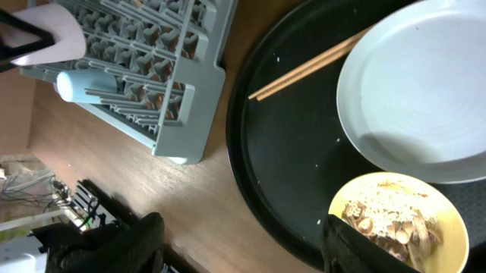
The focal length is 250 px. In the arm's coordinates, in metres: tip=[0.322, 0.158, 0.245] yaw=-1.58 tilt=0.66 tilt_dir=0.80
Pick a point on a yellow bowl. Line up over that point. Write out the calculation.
Yellow bowl: at (446, 261)
Going straight down, the gripper lands at: (338, 165)
Offset right in the picture ≈ 0.102 m
Offset up in the picture ≈ -0.084 m
Picture right, in the arm's axes = (cos(yaw), sin(yaw)) = (cos(-1.58), sin(-1.58)) = (-0.009, -1.000)
Picture up, in the arm's axes = (-sin(yaw), cos(yaw)) = (1.000, -0.009)
Move = offset right × picture right + offset up × picture up = 0.102 × (-0.009, -1.000) + (-0.084) × (1.000, -0.009) = (-0.085, -0.101) m
Goal = tip + move = (0.322, 0.158) + (-0.085, -0.101) = (0.237, 0.057) m
Distance to move = √((-0.085)² + (-0.101)²) = 0.132 m
Lined up before moving (within 0.02 m)? 0.132 ≥ 0.02, so no
